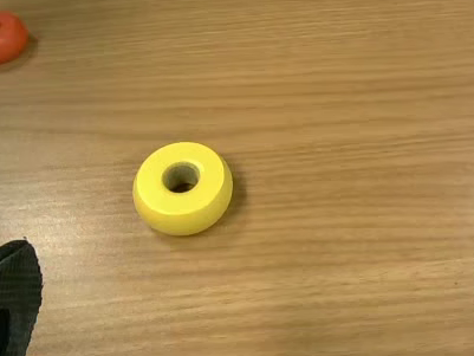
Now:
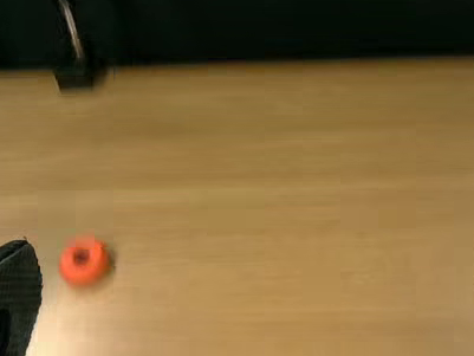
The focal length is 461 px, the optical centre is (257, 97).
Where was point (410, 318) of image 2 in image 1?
[421, 74]
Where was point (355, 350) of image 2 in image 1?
[351, 107]
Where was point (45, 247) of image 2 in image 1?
out of view
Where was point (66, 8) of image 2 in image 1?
out of view
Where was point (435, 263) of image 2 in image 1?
[448, 24]
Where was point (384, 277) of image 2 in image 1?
[385, 39]
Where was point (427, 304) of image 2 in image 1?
[441, 61]
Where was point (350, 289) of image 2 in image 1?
[342, 51]
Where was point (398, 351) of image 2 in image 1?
[408, 106]
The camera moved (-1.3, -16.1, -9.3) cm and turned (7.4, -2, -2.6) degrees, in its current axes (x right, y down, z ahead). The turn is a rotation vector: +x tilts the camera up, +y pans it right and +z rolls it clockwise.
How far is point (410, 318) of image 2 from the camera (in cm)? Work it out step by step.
Same point in image 1: (421, 74)
Lens distortion: small
Without the rotation = (421, 74) rotated by (-7.4, 2, 2.6) degrees = (439, 142)
Parallax in y = 142 - 318 = -176 px
Pixels from centre = 142 - 97 = 45 px
Depth = (focal length × move down - pixels from centre × move ahead) / parallax = (461 × (-16.1) - 45 × (-9.3)) / (-176) = (-7422.1 - (-418.5)) / (-176) = -7003.6 / (-176) = 39.8 cm
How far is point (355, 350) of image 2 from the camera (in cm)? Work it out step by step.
Same point in image 1: (351, 107)
Lens distortion: small
Without the rotation = (351, 107) rotated by (-7.4, 2, 2.6) degrees = (367, 172)
Parallax in y = 172 - 350 = -178 px
Pixels from centre = 172 - 97 = 75 px
Depth = (focal length × move down - pixels from centre × move ahead) / parallax = (461 × (-16.1) - 75 × (-9.3)) / (-178) = (-7422.1 - (-697.5)) / (-178) = -6724.6 / (-178) = 37.8 cm
